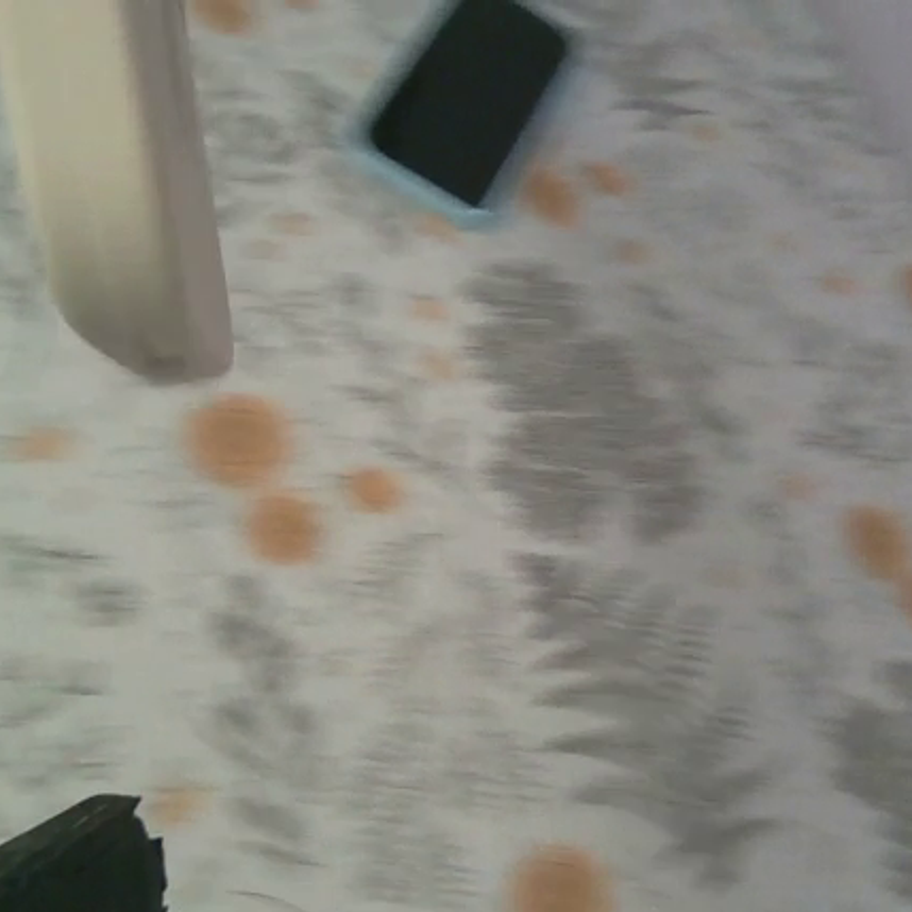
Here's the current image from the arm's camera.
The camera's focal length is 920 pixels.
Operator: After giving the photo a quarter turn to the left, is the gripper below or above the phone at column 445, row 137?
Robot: above
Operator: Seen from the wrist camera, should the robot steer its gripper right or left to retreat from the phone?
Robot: right
